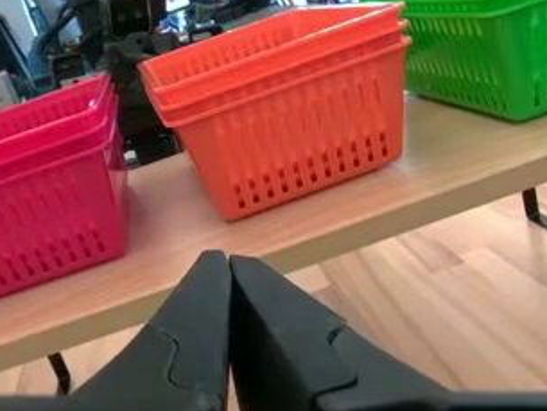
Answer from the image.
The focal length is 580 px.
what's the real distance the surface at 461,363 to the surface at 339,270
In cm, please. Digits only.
15.3
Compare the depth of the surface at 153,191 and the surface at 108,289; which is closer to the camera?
surface at 108,289
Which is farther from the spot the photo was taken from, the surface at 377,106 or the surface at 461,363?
surface at 461,363
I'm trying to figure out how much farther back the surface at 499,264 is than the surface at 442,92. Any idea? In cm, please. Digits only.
11.9
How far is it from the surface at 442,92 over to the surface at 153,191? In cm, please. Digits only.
17.9
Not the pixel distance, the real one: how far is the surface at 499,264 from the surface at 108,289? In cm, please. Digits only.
31.5
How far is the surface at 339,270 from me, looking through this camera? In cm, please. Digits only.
51.2
